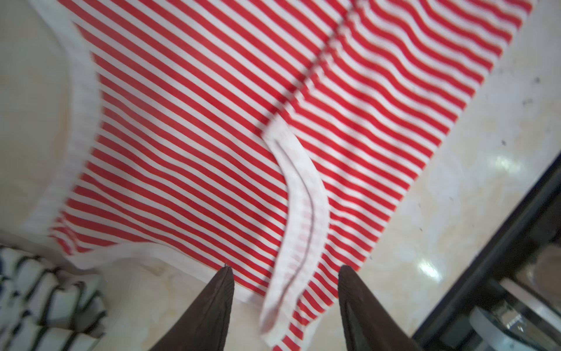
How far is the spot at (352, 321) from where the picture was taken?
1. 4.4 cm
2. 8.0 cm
2
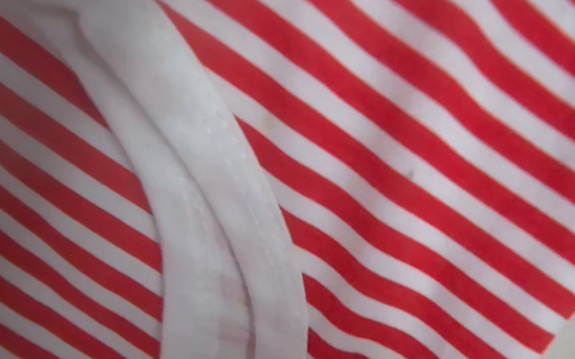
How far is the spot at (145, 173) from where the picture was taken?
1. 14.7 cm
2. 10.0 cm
2
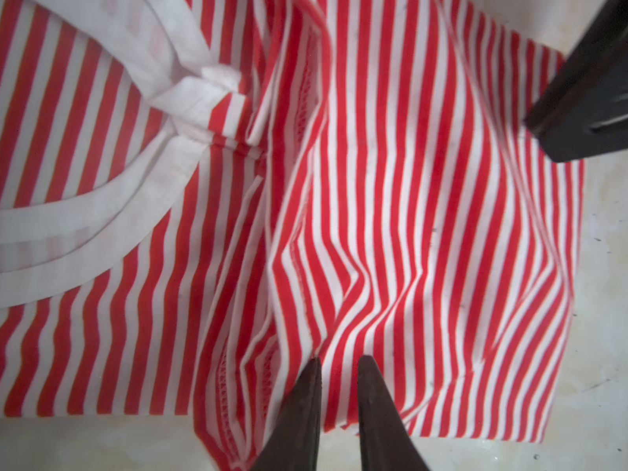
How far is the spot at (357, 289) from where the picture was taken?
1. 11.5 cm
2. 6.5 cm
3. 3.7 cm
1
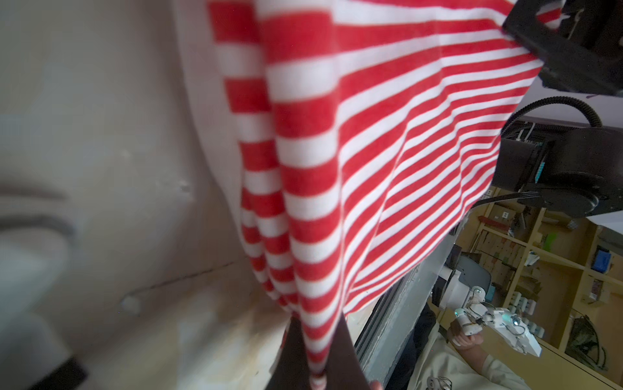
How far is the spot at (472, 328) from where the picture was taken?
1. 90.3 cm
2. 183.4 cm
1
